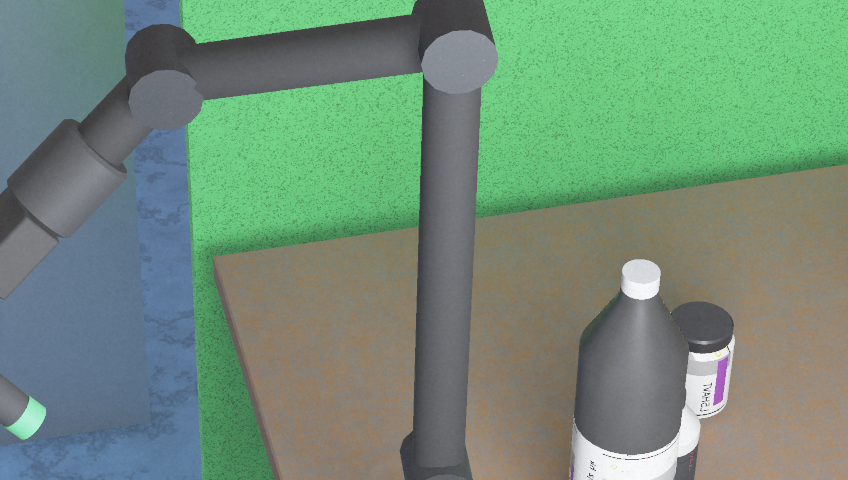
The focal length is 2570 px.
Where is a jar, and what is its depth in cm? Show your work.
Pixel: (706, 355)
Endpoints: (699, 301), (718, 412)
Apparent span = √((718 − 699)² + (412 − 301)²) = 113 px
Actual span ≈ 10.4 cm
Depth = focal length × actual span / apparent span = 2570 × 10.4 / 113 = 236.5 cm
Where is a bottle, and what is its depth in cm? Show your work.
Pixel: (630, 385)
Endpoints: (578, 367), (685, 375)
Apparent span = √((685 − 578)² + (375 − 367)²) = 107 px
Actual span ≈ 8.5 cm
Depth = focal length × actual span / apparent span = 2570 × 8.5 / 107 = 204.2 cm
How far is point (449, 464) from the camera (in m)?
2.019
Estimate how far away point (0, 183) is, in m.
3.353
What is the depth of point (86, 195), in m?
1.848
